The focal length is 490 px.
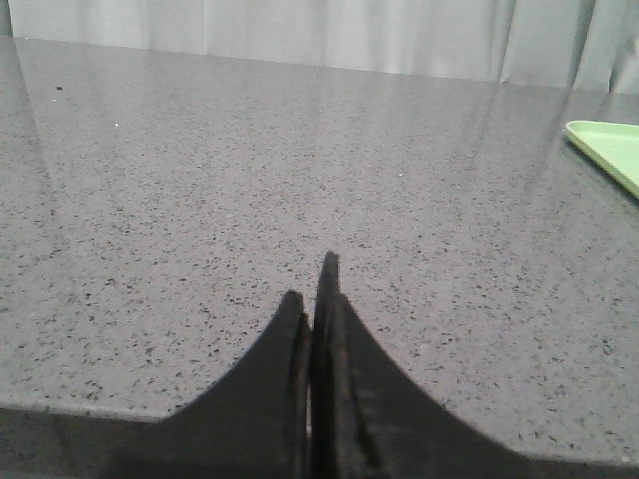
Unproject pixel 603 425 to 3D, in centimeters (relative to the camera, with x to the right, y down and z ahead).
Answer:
(10.8, 8.0, 18.8)

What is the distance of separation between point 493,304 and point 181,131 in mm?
309

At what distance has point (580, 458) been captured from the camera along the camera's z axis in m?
0.176

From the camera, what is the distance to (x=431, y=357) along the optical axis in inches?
8.37

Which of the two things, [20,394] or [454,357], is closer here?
[20,394]

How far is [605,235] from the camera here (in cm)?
32.5

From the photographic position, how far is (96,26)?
73.1 cm

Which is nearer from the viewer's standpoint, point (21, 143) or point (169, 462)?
point (169, 462)

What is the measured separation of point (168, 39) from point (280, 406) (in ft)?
2.489

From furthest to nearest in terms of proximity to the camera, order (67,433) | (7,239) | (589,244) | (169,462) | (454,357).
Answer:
(589,244) → (7,239) → (454,357) → (67,433) → (169,462)

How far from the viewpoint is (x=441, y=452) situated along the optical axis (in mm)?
61

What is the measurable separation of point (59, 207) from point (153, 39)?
51.2 centimetres

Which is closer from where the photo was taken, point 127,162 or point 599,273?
point 599,273

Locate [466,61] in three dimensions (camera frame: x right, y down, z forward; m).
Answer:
(0.217, -0.231, 0.730)

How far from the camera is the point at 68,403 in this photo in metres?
0.178

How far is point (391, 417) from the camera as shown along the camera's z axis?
0.068 m

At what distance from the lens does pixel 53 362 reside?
0.636 feet

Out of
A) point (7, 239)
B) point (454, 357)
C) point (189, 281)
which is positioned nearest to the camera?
point (454, 357)

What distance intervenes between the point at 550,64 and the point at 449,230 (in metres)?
0.534

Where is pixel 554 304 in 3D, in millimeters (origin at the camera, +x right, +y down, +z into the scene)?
(120, 45, 253)

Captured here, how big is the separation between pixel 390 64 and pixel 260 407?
72.6 cm

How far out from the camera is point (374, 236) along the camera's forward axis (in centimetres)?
30.0

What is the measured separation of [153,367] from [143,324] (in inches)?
1.05
